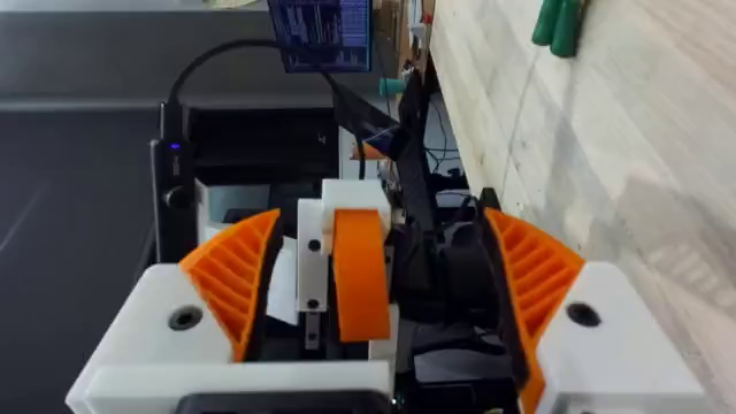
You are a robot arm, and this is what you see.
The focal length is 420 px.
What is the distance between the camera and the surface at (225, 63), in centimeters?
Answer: Close to 329 cm.
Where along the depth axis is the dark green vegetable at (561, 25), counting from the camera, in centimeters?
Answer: 28 cm from the camera.
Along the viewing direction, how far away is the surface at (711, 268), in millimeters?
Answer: I'd say 188 mm.
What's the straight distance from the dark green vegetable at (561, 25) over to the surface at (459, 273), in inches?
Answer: My estimate is 9 in.
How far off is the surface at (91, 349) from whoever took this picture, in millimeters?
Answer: 2346 mm from the camera.
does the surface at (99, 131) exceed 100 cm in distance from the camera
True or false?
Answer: True.
